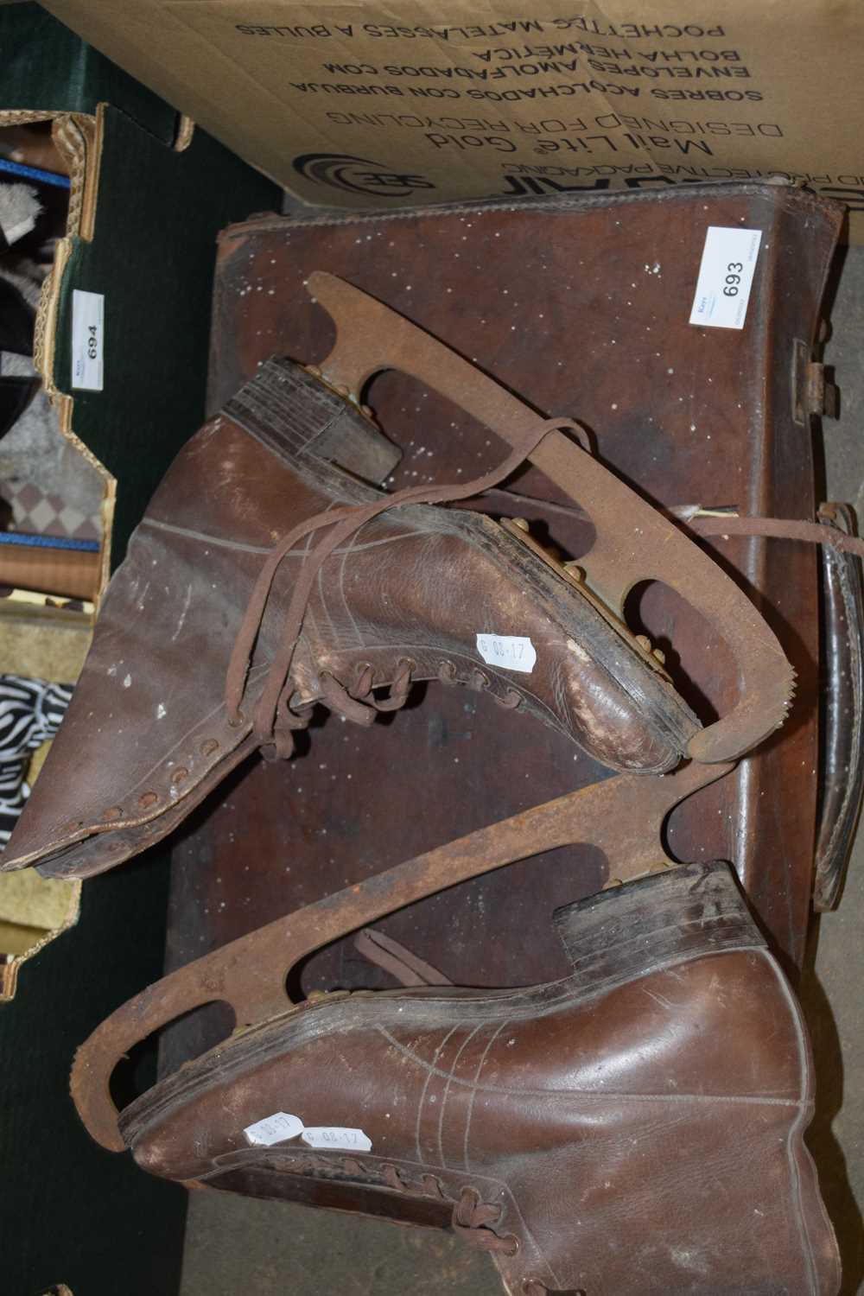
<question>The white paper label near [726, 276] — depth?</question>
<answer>85.9cm.</answer>
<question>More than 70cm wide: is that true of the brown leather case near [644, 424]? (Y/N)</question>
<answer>N.</answer>
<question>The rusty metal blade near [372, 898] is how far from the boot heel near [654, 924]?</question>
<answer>13.9cm.</answer>
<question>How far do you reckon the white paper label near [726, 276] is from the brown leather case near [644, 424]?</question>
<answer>7.6cm.</answer>
